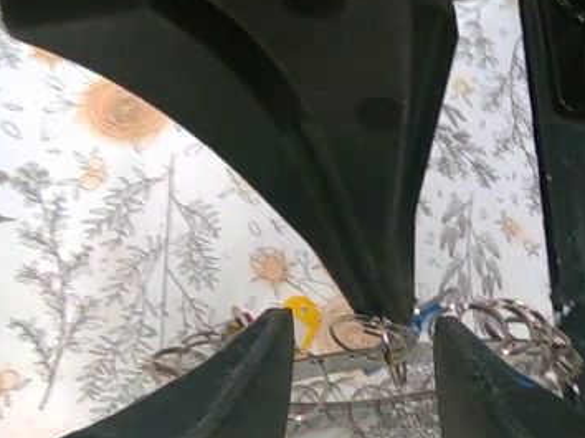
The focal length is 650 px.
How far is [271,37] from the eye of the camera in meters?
0.089

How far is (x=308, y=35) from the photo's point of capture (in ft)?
0.290

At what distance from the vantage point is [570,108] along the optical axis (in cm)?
38.9

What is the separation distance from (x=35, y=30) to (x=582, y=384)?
0.317 m

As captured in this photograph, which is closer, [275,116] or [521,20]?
[275,116]

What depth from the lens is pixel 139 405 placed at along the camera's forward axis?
0.302ft

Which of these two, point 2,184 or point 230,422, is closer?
point 230,422

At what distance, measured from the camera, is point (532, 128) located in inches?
15.28

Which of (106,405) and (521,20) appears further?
(521,20)

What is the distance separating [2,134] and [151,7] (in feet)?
0.964

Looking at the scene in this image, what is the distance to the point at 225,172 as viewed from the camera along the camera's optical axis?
34.8 centimetres

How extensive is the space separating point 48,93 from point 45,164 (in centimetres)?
4.3

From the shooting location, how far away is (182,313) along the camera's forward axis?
0.313m

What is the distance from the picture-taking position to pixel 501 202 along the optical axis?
0.360 metres

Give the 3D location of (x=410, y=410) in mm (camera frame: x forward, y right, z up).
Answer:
(303, 57, -92)

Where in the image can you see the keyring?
(513, 329)

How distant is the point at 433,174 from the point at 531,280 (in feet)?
0.262

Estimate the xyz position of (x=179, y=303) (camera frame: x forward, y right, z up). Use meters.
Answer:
(0.315, -0.053, -0.040)
